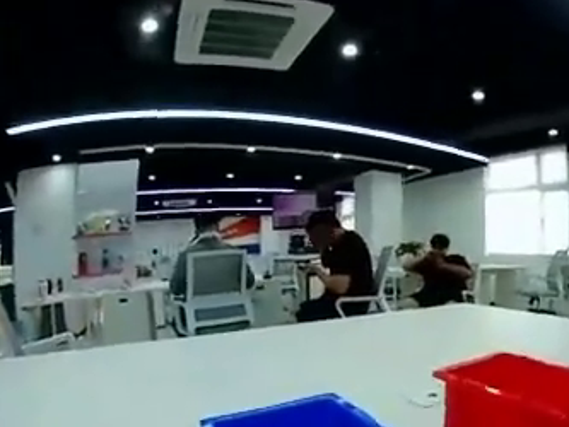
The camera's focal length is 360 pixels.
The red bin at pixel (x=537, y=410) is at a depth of 0.18 m.
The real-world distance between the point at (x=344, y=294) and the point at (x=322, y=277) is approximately 0.19 m.
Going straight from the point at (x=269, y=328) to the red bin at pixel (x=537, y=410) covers 0.76 m.
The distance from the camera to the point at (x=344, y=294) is 2.30 m.
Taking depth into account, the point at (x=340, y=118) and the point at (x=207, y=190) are 2.47 m apart.
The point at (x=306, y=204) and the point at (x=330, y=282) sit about 1.15 m from each other.
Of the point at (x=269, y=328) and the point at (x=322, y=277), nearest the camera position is the point at (x=269, y=328).
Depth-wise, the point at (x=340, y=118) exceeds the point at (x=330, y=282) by 2.13 m.
